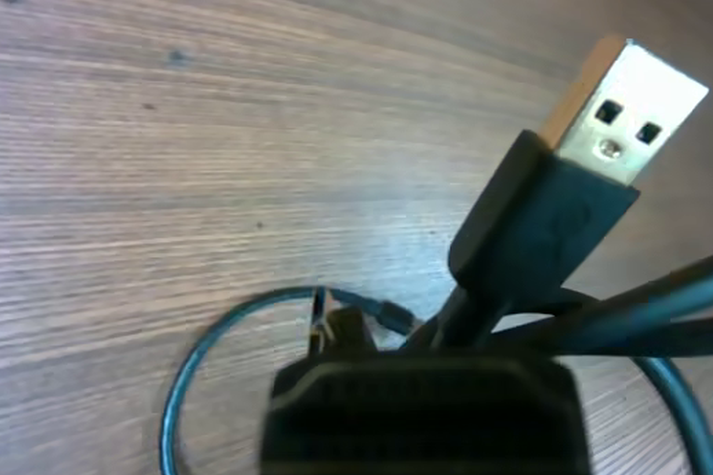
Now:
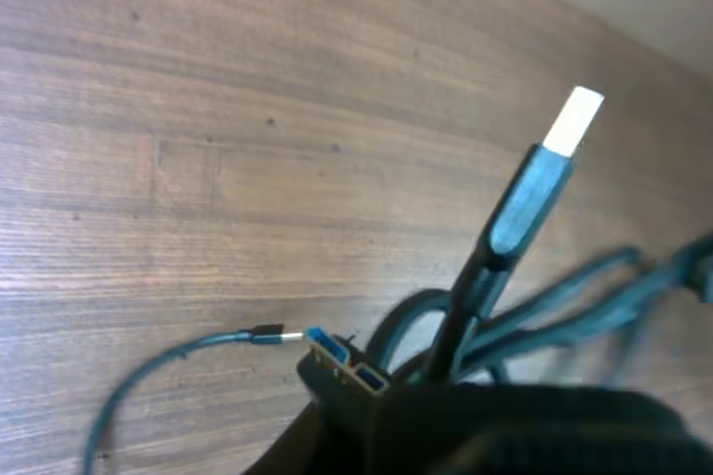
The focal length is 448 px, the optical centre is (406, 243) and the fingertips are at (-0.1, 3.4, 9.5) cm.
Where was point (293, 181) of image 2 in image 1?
[87, 121]
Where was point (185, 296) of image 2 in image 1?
out of view
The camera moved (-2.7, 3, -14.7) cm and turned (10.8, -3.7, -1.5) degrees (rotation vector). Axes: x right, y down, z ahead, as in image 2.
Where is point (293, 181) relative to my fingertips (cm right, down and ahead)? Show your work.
Same point in image 1: (87, 121)
Lens distortion: small
Without the rotation = (87, 121) rotated by (-10.8, 3.7, 1.5) degrees = (140, 204)
Parallax in x = 140 - 293 = -153 px
Pixels from centre = 140 - 406 = -266 px
Depth = (focal length * move right - pixels from centre * move ahead) / parallax = (448 * (-2.7) - (-266) * (-14.7)) / (-153) = (-1209.6 - 3910.2) / (-153) = -5119.8 / (-153) = 33.5 cm
Right of the camera = (x - centre x) * depth / focal length = (293 - 406) * 33.5 / 448 = -8.4 cm
Down from the camera = (y - centre y) * depth / focal length = (181 - 243) * 33.5 / 448 = -4.6 cm
Offset = (right, down, depth) - fingertips = (-8.4, -4.6, 33.5) - (-0.1, 3.4, 9.5) = (-8.3, -8.0, 24.0) cm
Would closing now pinch that exact spot? no
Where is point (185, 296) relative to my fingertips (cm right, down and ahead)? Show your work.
Same point in image 1: out of view, so can't triangulate
Estimated depth ≈ 27.6 cm
Right of the camera ≈ -13.8 cm
Down from the camera ≈ 3.3 cm
Offset = (right, down, depth) - fingertips = (-13.8, 3.3, 27.6) - (-0.1, 3.4, 9.5) = (-13.7, -0.1, 18.1) cm
Would closing now pinch that exact spot? no
